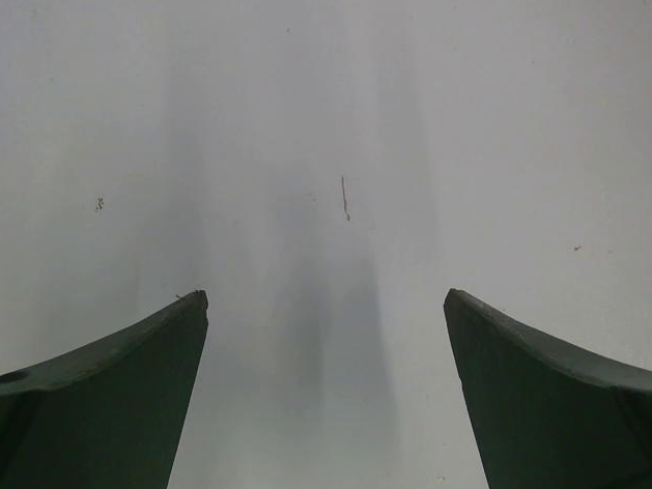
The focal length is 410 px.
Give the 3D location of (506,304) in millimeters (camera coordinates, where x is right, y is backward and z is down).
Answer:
(90, -201, 30)

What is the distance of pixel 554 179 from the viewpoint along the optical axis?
8.49 inches

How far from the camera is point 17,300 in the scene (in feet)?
0.742

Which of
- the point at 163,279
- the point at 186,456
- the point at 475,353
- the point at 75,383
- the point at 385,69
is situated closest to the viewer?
the point at 75,383

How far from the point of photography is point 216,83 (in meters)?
0.250

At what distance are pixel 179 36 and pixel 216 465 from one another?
0.254 meters

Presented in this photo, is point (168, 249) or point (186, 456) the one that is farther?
point (168, 249)

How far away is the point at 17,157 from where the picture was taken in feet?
0.821

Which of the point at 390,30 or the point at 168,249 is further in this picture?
the point at 390,30

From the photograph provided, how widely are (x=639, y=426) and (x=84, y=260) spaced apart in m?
0.251

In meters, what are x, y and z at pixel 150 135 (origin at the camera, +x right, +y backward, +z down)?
(-0.106, -0.246, -0.066)

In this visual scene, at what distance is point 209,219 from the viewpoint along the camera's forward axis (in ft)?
0.748

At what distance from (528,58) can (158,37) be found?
0.231 m

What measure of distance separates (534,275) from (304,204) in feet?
0.412

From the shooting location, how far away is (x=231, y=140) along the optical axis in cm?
23.9

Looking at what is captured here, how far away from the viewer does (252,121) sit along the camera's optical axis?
241 mm

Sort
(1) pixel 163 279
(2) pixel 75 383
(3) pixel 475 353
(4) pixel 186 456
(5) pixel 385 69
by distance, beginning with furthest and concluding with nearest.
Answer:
(5) pixel 385 69 → (1) pixel 163 279 → (4) pixel 186 456 → (3) pixel 475 353 → (2) pixel 75 383

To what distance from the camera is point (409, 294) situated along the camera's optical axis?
20.7 centimetres

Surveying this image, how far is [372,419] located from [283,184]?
0.131 m

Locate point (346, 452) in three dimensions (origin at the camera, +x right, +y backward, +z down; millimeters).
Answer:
(10, -191, 99)

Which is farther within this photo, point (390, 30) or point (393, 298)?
point (390, 30)

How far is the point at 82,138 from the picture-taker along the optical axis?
0.819 ft

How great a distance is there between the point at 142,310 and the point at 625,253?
0.832 ft
